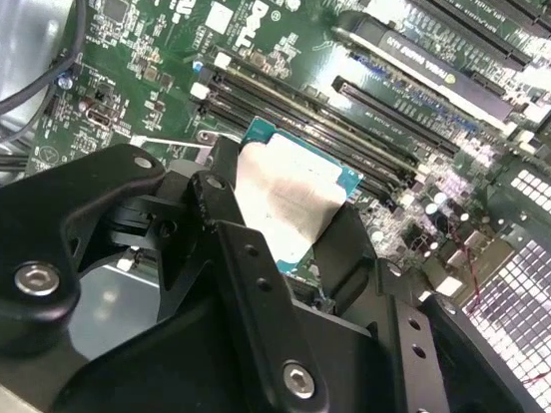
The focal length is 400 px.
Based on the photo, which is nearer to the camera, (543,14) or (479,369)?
(479,369)

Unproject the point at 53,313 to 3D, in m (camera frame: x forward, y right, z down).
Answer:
(0.056, -0.033, 0.016)

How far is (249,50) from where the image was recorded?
23.1 cm

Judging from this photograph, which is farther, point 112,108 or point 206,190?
point 112,108

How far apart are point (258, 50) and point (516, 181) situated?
0.186m

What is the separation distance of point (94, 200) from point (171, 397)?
0.045m

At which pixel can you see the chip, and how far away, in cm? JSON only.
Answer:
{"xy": [289, 198], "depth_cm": 14.5}

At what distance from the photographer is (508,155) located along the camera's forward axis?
27.3 cm

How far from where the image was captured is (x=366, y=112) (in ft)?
0.827

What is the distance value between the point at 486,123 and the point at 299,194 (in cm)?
10.8

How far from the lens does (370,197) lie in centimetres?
28.1

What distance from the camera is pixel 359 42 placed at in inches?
6.66

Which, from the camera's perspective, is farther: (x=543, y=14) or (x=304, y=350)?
(x=543, y=14)

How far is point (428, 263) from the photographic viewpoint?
1.003ft

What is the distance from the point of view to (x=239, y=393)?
0.063 m

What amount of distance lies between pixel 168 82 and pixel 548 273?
25.5 cm

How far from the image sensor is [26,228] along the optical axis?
66mm

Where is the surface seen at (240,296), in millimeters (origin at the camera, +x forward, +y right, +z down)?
(72, -7, 17)
